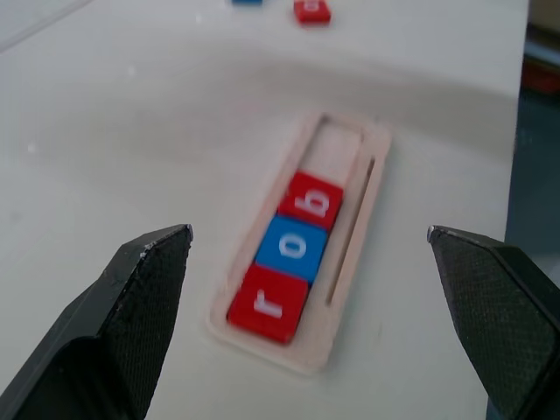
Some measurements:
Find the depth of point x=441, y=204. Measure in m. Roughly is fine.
0.21
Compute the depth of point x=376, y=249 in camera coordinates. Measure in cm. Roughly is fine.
19
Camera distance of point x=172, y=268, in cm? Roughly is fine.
9
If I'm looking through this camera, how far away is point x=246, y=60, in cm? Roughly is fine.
28
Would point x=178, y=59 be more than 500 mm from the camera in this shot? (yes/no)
no
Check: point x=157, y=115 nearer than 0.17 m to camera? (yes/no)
no
